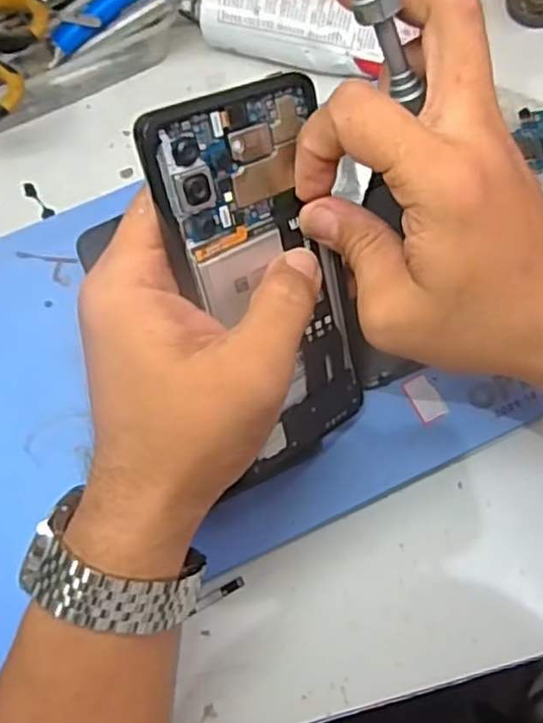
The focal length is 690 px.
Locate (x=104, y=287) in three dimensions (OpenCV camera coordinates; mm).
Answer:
(-53, -25, 246)

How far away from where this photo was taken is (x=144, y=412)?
24.7 cm

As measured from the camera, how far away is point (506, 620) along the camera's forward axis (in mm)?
313

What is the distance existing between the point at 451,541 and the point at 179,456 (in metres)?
0.154

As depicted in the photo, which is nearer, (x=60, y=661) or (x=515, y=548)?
(x=60, y=661)

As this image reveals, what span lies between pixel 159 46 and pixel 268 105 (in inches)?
8.75

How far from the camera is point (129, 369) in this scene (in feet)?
0.808

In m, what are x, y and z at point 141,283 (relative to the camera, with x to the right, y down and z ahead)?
(-0.042, -0.027, 0.248)

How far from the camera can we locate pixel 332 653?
32.0 centimetres

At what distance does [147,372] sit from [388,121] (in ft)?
0.387

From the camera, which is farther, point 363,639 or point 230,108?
point 363,639

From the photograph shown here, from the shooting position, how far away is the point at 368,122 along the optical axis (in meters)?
0.235

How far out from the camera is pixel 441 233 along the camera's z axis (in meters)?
0.229

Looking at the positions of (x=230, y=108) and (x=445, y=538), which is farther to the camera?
(x=445, y=538)

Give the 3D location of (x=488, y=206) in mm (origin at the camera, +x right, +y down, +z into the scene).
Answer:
(74, -52, 225)

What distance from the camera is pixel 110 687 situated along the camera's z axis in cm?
26.6

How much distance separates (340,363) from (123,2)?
258 millimetres

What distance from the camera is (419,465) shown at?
1.096ft

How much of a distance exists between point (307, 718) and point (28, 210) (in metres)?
0.316

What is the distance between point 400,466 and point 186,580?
0.376 feet

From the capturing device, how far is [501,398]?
336 millimetres
